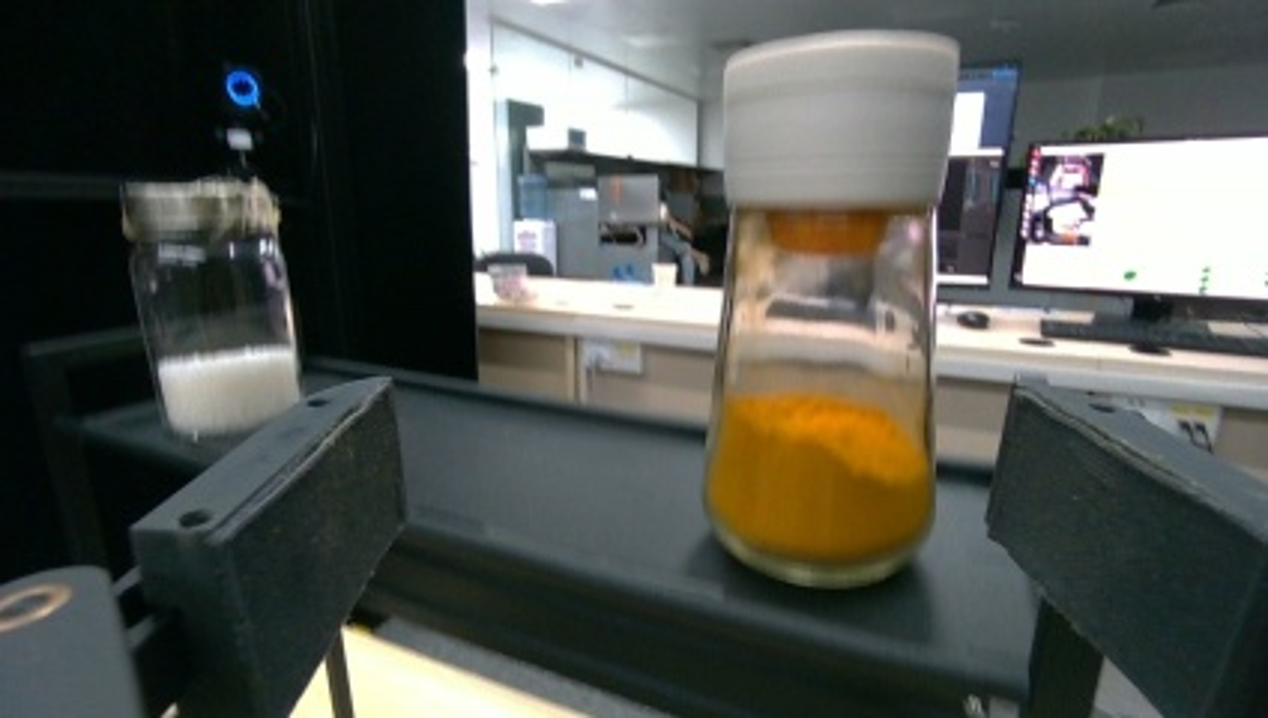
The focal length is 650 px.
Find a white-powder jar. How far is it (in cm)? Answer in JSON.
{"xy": [213, 306], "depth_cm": 24.8}
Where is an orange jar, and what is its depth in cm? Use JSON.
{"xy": [826, 315], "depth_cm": 15.1}
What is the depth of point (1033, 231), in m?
1.467
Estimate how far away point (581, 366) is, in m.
1.722
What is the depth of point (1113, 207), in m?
1.362
